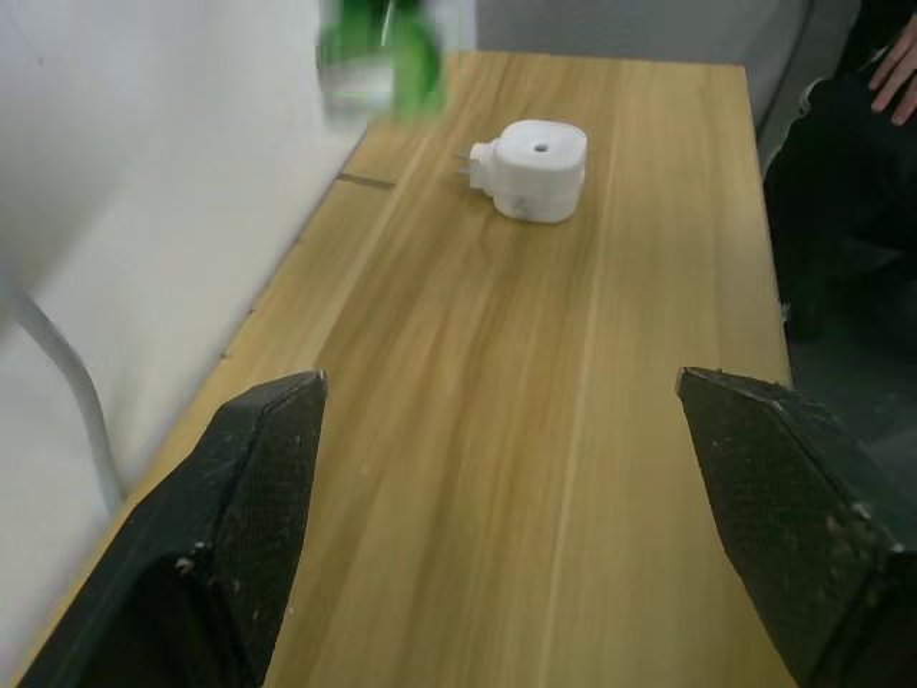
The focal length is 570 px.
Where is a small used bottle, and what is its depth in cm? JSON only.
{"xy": [377, 56], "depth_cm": 18.0}
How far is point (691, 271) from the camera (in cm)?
32.5
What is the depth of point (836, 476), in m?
0.063
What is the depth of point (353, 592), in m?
0.227
